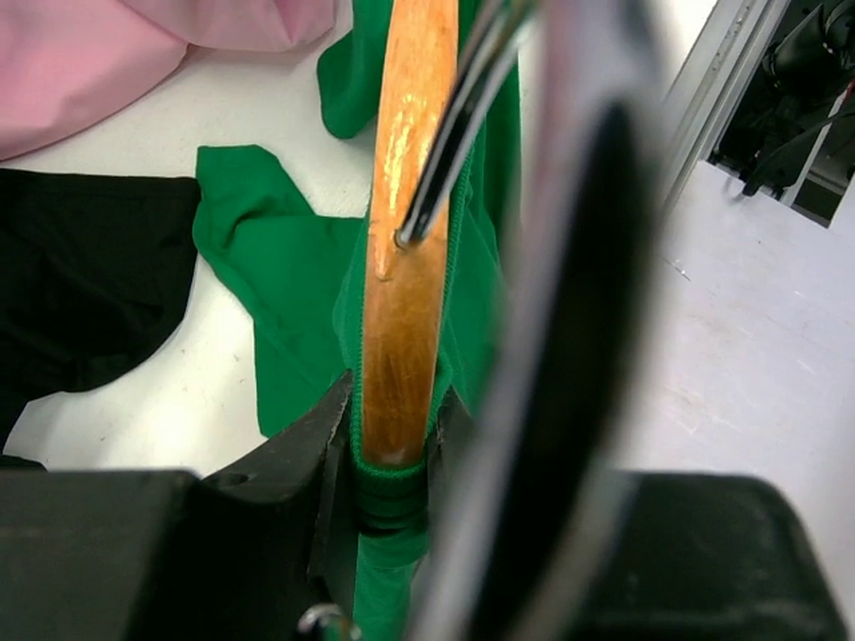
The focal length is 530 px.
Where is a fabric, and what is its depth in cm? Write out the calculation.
Pixel: (247, 26)
Endpoints: (160, 26), (331, 26)
Size in pixels = 331 - 160 = 171 px
True size ≈ 13.4 cm
Depth = focal length × true size / size in pixels = 530 × 13.4 / 171 = 41.5 cm
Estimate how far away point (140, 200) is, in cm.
43.4
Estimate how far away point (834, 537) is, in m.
0.41
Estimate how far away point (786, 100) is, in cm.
43.5
